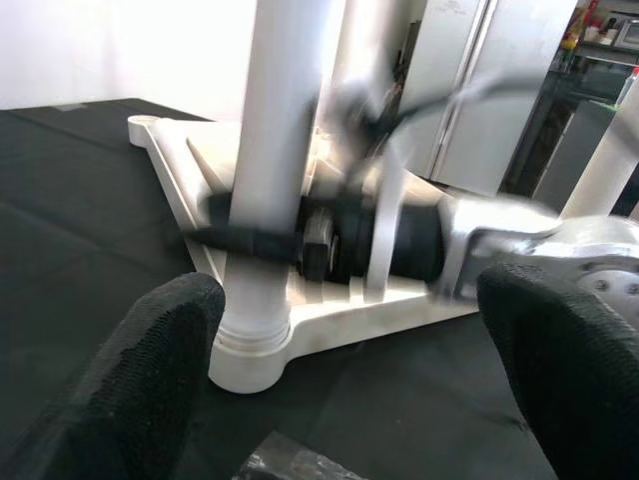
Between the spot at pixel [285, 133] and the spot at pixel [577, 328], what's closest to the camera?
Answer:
the spot at pixel [577, 328]
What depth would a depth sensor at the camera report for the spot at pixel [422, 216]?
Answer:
22.3 centimetres
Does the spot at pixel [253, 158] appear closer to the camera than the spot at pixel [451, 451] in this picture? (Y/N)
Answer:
Y
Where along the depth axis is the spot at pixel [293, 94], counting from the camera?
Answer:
20.2 centimetres
